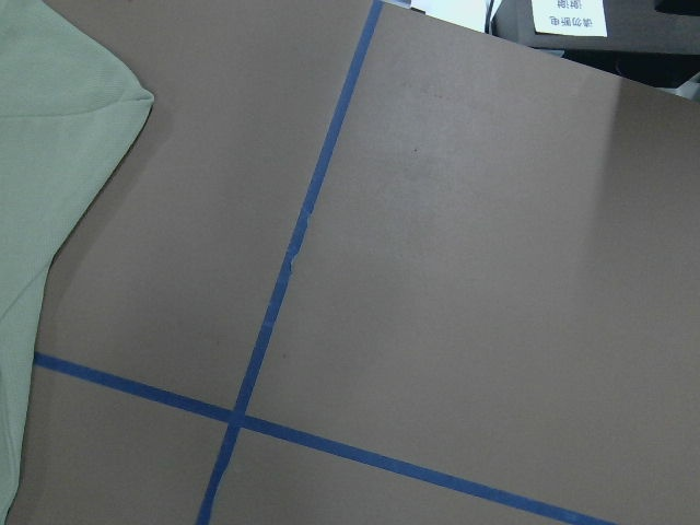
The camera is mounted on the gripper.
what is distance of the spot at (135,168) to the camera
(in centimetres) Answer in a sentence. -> From the viewpoint of this photo, the spot at (135,168) is 43.4 centimetres away.
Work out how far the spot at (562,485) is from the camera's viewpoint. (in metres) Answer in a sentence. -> The spot at (562,485) is at a depth of 0.408 metres.
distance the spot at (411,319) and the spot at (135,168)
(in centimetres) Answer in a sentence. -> The direct distance between the spot at (411,319) and the spot at (135,168) works out to 26.9 centimetres.
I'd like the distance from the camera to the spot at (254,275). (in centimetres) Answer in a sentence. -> The camera is separated from the spot at (254,275) by 42.4 centimetres.
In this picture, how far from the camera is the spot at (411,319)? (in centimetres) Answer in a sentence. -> Measured from the camera, the spot at (411,319) is 42.6 centimetres away.
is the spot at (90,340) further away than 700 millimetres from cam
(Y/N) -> N.
